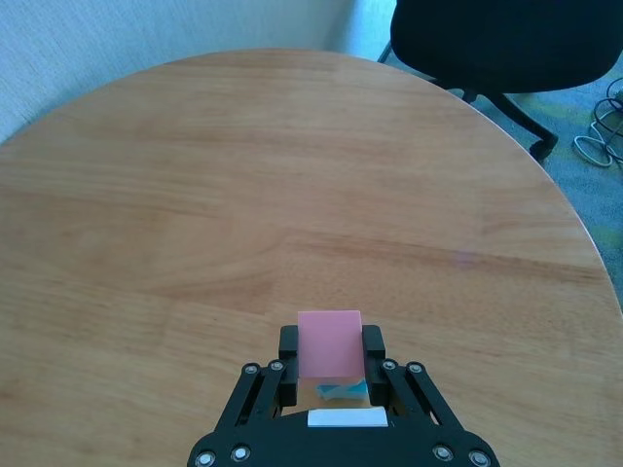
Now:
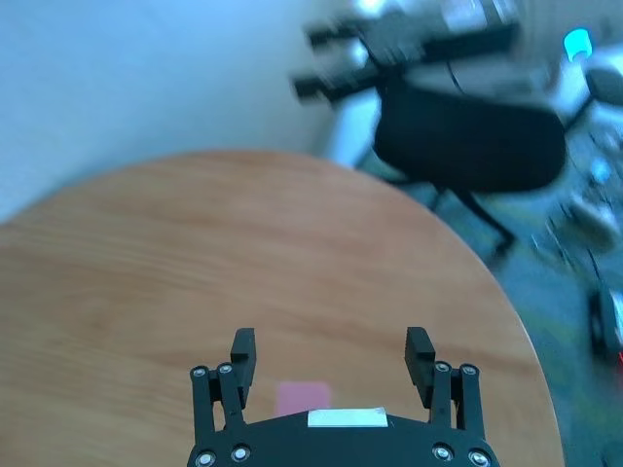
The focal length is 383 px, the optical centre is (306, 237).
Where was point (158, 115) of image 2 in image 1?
[139, 20]
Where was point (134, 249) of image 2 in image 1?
[127, 175]
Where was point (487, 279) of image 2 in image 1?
[539, 176]
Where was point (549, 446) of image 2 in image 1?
[618, 362]
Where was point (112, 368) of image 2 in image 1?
[117, 304]
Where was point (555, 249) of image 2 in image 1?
[600, 149]
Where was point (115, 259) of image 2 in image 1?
[107, 188]
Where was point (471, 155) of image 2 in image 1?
[507, 43]
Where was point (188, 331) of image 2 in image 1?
[194, 260]
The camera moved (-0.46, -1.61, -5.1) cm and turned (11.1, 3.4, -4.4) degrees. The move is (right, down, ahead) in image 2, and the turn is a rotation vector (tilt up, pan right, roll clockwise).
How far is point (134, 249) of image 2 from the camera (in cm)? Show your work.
In image 1: (127, 175)
Lens distortion: small
Without the rotation = (127, 175) rotated by (-11.1, -3.4, 4.4) degrees = (104, 234)
Parallax in x = 104 − 134 = -30 px
Pixels from centre = 104 − 306 = -202 px
Depth = (focal length × move right − pixels from centre × move ahead) / parallax = (383 × (-0.46) − (-202) × (-5.1)) / (-30) = (-176.18 − 1030.2) / (-30) = -1206.38 / (-30) = 40.2 cm
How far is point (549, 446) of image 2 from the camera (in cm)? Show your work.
In image 1: (618, 362)
Lens distortion: small
Without the rotation = (618, 362) rotated by (-11.1, -3.4, 4.4) degrees = (594, 467)
Parallax in x = 594 − 549 = 45 px
Pixels from centre = 594 − 306 = 288 px
Depth = (focal length × move right − pixels from centre × move ahead) / parallax = (383 × (-0.46) − 288 × (-5.1)) / 45 = (-176.18 − (-1468.8)) / 45 = 1292.62 / 45 = 28.7 cm
